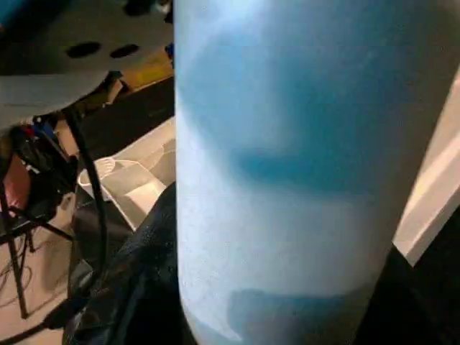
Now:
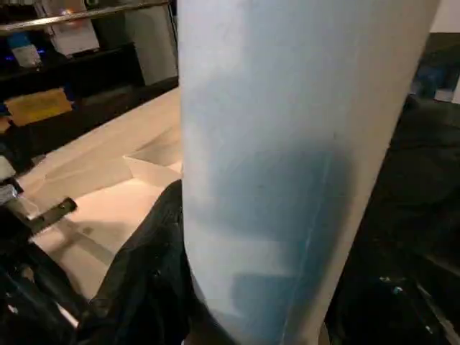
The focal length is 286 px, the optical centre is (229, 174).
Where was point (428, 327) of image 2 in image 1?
out of view
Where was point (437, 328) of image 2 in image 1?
out of view
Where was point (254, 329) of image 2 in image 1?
out of view
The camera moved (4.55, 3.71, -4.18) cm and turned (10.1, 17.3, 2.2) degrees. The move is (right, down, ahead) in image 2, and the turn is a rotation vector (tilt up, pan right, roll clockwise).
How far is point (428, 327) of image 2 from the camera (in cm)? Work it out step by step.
Same point in image 1: out of view, so can't triangulate
Depth by eye ≈ 5.4 cm
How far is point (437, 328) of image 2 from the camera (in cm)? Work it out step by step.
Same point in image 1: out of view, so can't triangulate
Depth by eye ≈ 5.4 cm
